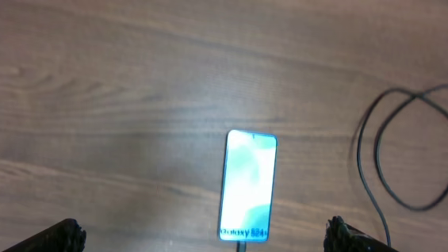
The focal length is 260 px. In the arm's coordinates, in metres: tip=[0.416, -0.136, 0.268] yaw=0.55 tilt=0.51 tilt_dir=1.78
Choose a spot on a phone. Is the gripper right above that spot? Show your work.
Phone: at (251, 147)
Going straight down, the gripper lands at: (171, 170)
Error right in the picture ~ 0.115 m
Error up in the picture ~ 0.035 m
Picture right, in the arm's axes = (cos(yaw), sin(yaw)) = (cos(0.55), sin(0.55)) = (0.853, 0.523)
Picture up, in the arm's axes = (-sin(yaw), cos(yaw)) = (-0.523, 0.853)
Move = error right * picture right + error up * picture up = 0.115 * (0.853, 0.523) + 0.035 * (-0.523, 0.853) = (0.080, 0.090) m
Goal = tip + move = (0.416, -0.136) + (0.080, 0.090) = (0.496, -0.046) m
Length of the move = sqrt(0.080**2 + 0.090**2) = 0.120 m
Lined up (within 0.02 m)? 0.120 >= 0.02, so no
